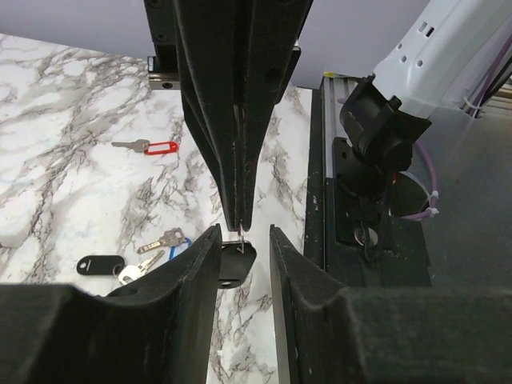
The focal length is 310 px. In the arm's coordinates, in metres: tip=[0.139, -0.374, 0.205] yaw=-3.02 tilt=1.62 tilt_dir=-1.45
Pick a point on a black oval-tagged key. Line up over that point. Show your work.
Black oval-tagged key: pixel (237, 262)
Going straight down, the gripper lands at: (241, 267)
Gap right in the image ≈ -0.003 m
Gap up in the image ≈ 0.002 m
Image right, in the arm's axes = (cos(yaw), sin(yaw)) = (cos(-3.02), sin(-3.02)) = (-0.993, -0.121)
Image up, in the arm's axes = (-sin(yaw), cos(yaw)) = (0.121, -0.993)
Move = gap right × image right + gap up × image up = -0.003 × (-0.993, -0.121) + 0.002 × (0.121, -0.993) = (0.003, -0.002) m
Target = tip + move = (0.139, -0.374) + (0.003, -0.002) = (0.142, -0.376) m
Length of the move = √(0.003² + (-0.002)²) = 0.004 m
Lined up before the move (within 0.02 m)? 0.004 < 0.02, so yes
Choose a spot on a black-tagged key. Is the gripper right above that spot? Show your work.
Black-tagged key: pixel (93, 264)
Going straight down, the gripper lands at: (241, 267)
Gap right in the image ≈ -0.148 m
Gap up in the image ≈ 0.080 m
Image right, in the arm's axes = (cos(yaw), sin(yaw)) = (cos(-3.02), sin(-3.02)) = (-0.993, -0.121)
Image up, in the arm's axes = (-sin(yaw), cos(yaw)) = (0.121, -0.993)
Move = gap right × image right + gap up × image up = -0.148 × (-0.993, -0.121) + 0.080 × (0.121, -0.993) = (0.157, -0.062) m
Target = tip + move = (0.139, -0.374) + (0.157, -0.062) = (0.296, -0.436) m
Length of the move = √(0.157² + (-0.062)²) = 0.169 m
Lined up (within 0.02 m)? 0.169 ≥ 0.02, so no
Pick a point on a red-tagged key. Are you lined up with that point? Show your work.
Red-tagged key: pixel (171, 147)
Going straight down, the gripper lands at: (241, 267)
Gap right in the image ≈ -0.102 m
Gap up in the image ≈ 0.271 m
Image right, in the arm's axes = (cos(yaw), sin(yaw)) = (cos(-3.02), sin(-3.02)) = (-0.993, -0.121)
Image up, in the arm's axes = (-sin(yaw), cos(yaw)) = (0.121, -0.993)
Move = gap right × image right + gap up × image up = -0.102 × (-0.993, -0.121) + 0.271 × (0.121, -0.993) = (0.134, -0.257) m
Target = tip + move = (0.139, -0.374) + (0.134, -0.257) = (0.273, -0.631) m
Length of the move = √(0.134² + (-0.257)²) = 0.290 m
Lined up (within 0.02 m)? 0.290 ≥ 0.02, so no
